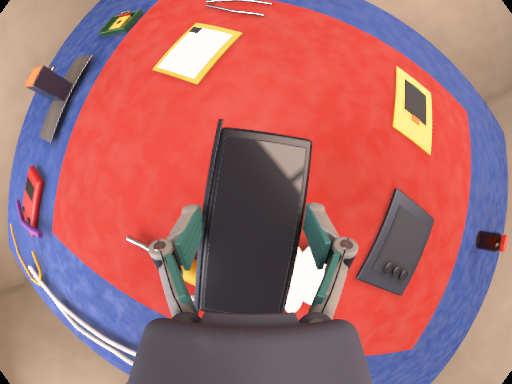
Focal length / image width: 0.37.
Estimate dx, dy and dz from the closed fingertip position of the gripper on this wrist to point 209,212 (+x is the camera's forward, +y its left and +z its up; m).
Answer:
(0.005, 0.033, 0.007)

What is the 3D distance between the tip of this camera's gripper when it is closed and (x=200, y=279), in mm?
66

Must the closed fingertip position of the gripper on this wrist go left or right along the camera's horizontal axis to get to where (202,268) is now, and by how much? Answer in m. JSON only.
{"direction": "left", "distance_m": 0.041}

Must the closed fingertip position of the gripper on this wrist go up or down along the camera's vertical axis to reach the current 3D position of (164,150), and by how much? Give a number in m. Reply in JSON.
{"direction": "up", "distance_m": 0.088}

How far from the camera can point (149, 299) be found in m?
0.261

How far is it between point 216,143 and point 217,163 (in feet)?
0.051

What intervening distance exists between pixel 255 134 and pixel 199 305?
0.151m

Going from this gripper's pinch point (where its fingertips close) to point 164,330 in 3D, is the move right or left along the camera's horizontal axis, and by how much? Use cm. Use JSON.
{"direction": "left", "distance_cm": 2.6}

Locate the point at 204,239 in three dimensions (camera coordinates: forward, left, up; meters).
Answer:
(0.139, 0.040, -0.037)

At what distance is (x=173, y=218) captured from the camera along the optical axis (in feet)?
0.873

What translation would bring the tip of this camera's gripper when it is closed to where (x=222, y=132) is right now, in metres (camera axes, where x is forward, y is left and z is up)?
(0.007, 0.024, 0.069)

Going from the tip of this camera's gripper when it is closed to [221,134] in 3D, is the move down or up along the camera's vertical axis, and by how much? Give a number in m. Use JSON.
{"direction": "up", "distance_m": 0.068}

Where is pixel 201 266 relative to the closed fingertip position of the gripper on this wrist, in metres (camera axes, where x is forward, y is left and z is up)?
(0.005, 0.042, -0.038)

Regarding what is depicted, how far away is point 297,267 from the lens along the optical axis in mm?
249

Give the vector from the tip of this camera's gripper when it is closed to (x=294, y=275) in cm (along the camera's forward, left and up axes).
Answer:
(11.5, -5.8, -9.8)

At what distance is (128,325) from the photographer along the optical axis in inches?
11.11

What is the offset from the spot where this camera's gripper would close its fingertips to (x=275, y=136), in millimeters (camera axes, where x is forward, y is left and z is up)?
(6, -17, 65)

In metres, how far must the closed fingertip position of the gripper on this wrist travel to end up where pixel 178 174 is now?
0.184

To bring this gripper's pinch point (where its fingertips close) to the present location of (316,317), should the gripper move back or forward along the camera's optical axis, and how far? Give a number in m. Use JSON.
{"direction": "back", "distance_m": 0.077}
